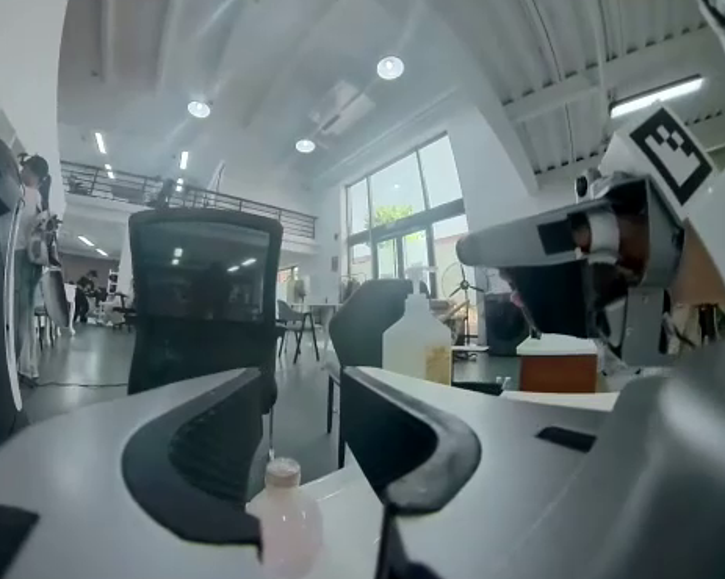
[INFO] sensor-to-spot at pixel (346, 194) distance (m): 6.6
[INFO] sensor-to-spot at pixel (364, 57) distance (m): 3.4
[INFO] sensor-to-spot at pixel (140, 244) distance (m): 0.5
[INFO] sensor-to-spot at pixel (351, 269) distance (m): 6.7
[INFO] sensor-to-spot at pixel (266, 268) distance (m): 0.6
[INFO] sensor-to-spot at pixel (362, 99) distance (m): 4.1
